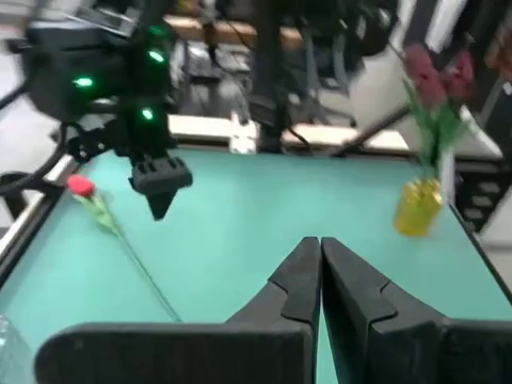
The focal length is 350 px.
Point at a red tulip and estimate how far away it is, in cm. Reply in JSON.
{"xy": [81, 187], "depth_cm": 57.7}
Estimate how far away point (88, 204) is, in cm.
56.6
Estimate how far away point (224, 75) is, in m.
2.65
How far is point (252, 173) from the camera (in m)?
0.70
